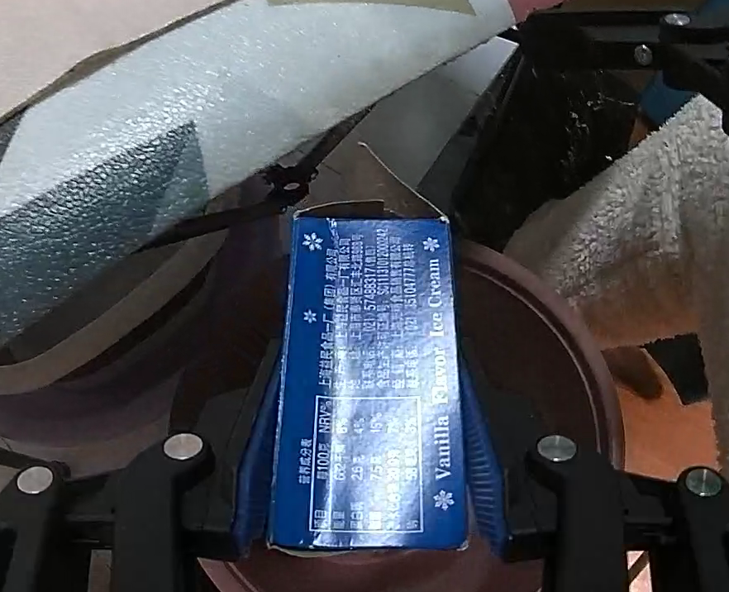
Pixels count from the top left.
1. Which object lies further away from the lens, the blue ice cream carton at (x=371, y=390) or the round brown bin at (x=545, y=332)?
the round brown bin
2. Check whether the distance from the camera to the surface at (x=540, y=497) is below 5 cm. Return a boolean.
false
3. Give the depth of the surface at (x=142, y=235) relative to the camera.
around 13.5 cm
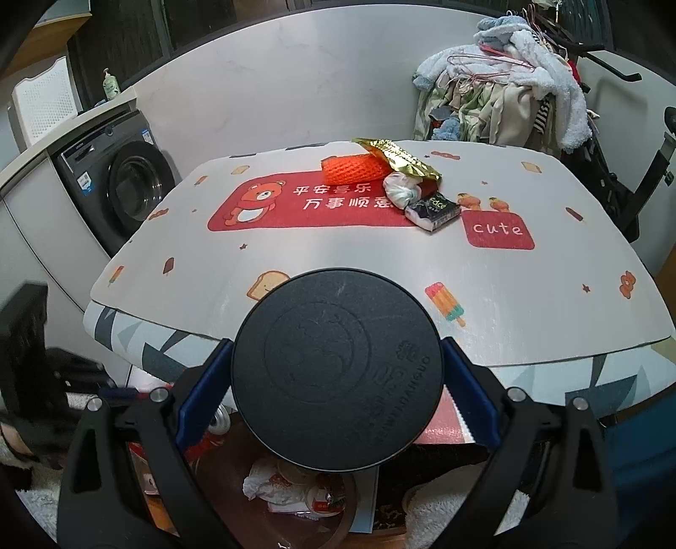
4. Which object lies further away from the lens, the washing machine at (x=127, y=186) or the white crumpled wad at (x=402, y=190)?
the washing machine
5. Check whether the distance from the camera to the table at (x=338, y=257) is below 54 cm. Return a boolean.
true
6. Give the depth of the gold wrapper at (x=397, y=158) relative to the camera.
around 32.7 cm
